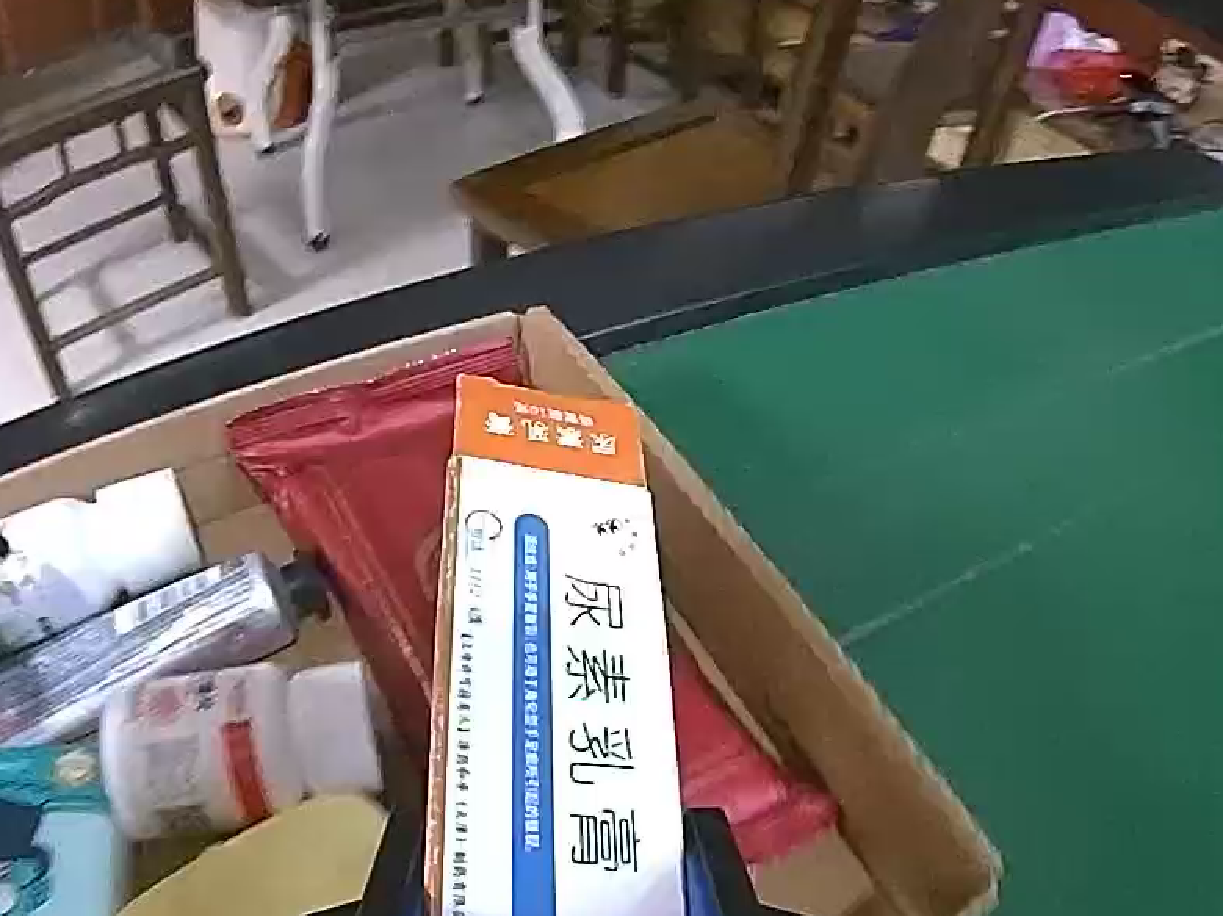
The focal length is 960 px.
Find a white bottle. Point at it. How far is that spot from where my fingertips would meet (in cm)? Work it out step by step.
Where the fingertips would meet: at (556, 848), depth ~ 12.9 cm
White bottle: at (218, 749), depth ~ 18.2 cm
Forward = object depth - fingertip depth = 18.2 - 12.9 = 5.3 cm
Right of the fingertips ~ -6.7 cm
Down from the fingertips ~ -0.4 cm
Straight-line distance = sqrt(forward**2 + right**2 + down**2) = sqrt(5.3**2 + (-6.7)**2 + (-0.4)**2) = 8.6 cm
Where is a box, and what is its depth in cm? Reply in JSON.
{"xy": [896, 883], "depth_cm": 19.2}
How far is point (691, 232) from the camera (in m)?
0.378
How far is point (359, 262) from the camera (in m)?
1.745
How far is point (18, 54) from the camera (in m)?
2.096
